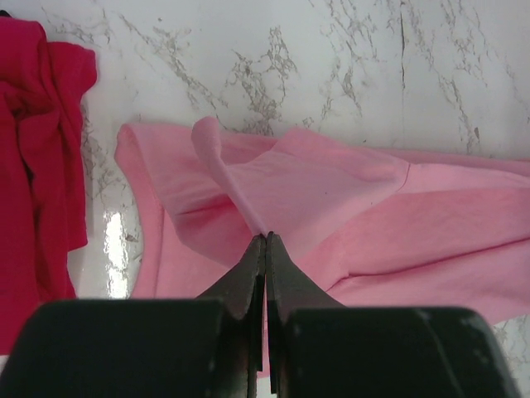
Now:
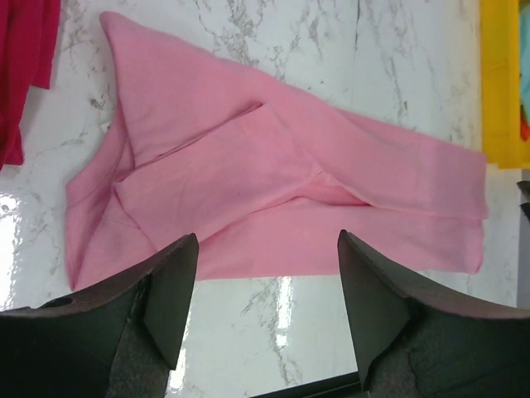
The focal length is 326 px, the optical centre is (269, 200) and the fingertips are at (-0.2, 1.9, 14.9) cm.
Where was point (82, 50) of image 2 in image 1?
[111, 191]
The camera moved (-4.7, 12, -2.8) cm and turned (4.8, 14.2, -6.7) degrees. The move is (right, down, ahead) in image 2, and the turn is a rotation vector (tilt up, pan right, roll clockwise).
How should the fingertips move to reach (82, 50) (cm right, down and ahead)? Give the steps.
Match in image 1: (111, 191)
Lens distortion: small
Corrected for the turn = (111, 191) rotated by (-4.8, -14.2, 6.7) degrees = (-4, 192)
Disparity in y = 192 − 50 = 142 px
Pixels from centre = 192 − 200 = -8 px
Depth = (focal length × move down − pixels from centre × move ahead) ÷ disparity = (326 × 12 − (-8) × (-2.8)) ÷ 142 = (3912 − 22.4) ÷ 142 = 3889.6 ÷ 142 = 27.4 cm
Right of the camera ≈ -16.0 cm
Down from the camera ≈ -12.7 cm
Offset = (right, down, depth) − fingertips = (-16.0, -12.7, 27.4) − (-0.2, 1.9, 14.9) = (-15.8, -14.6, 12.5) cm
Between the fingers? no
